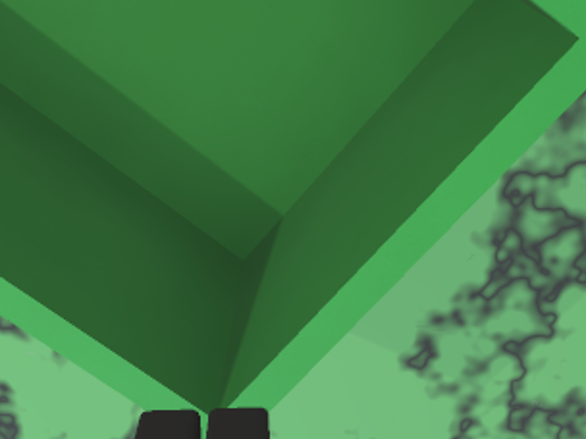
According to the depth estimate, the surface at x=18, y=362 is 28.4 centimeters from the camera.
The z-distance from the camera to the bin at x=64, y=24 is 23.7 centimeters.
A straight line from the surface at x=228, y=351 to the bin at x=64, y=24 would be 10.4 centimeters long.
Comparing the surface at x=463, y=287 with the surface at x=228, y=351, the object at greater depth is the surface at x=463, y=287.
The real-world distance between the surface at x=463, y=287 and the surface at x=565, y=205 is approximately 4.1 centimeters.
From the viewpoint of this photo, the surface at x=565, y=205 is 25.8 centimeters away.
